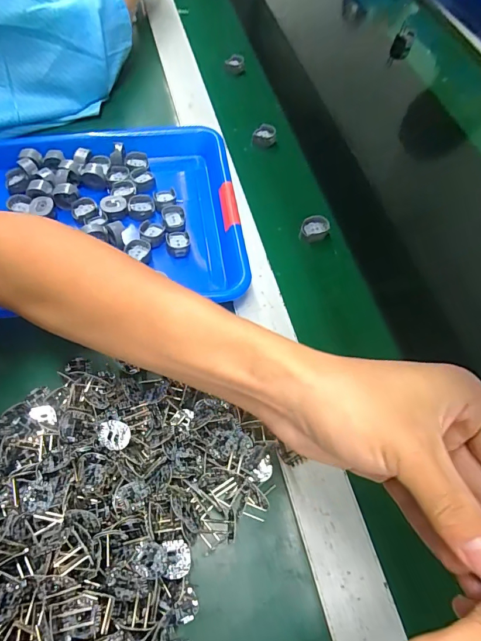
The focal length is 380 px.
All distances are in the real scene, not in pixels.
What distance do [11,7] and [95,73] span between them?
105mm

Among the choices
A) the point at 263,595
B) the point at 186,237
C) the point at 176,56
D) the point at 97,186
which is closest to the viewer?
the point at 263,595

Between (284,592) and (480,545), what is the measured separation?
0.487 feet

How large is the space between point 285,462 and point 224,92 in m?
0.55

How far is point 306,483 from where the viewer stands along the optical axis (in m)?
0.30

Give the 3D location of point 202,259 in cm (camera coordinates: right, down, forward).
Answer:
(-4.6, -5.5, 41.3)

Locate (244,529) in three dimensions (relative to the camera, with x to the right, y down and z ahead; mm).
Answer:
(1, 163, 273)

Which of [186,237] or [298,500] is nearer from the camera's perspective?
[298,500]

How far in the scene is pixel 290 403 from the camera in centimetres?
20.4

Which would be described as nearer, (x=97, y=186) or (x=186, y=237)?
(x=186, y=237)

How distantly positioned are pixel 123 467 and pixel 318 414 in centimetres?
16.0

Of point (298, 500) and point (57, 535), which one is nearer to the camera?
point (57, 535)

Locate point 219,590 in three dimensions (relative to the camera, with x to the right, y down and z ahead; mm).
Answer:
(-16, 195, 245)

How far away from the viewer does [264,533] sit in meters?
0.27

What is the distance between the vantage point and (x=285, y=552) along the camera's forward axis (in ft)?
0.88

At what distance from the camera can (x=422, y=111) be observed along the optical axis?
4.121ft

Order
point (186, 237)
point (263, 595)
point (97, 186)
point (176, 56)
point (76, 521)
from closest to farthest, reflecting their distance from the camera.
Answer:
1. point (76, 521)
2. point (263, 595)
3. point (186, 237)
4. point (97, 186)
5. point (176, 56)

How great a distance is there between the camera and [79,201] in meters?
0.43

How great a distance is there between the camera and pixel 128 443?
0.906ft

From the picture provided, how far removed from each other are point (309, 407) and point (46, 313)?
0.18 metres

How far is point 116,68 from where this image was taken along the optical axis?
0.56 metres

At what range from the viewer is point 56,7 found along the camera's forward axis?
18.27 inches

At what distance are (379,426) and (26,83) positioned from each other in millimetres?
561
